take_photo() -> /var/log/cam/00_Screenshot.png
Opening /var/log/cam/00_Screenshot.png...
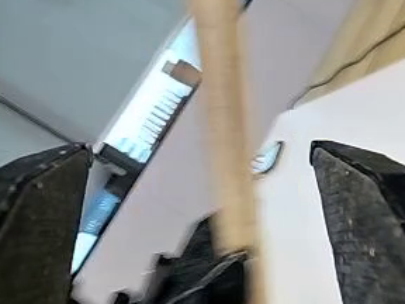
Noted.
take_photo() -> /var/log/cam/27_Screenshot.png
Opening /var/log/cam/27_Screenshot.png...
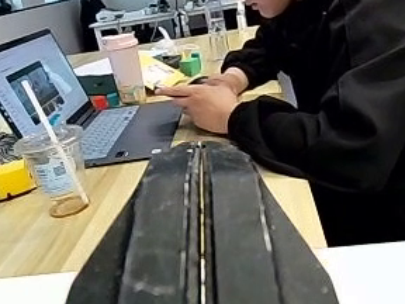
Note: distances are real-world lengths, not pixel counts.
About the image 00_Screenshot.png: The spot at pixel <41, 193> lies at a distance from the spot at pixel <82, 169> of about 2.0 cm.
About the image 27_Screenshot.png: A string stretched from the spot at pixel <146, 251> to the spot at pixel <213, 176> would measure 2.0 cm.
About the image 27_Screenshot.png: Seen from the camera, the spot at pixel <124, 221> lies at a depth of 7.2 cm.
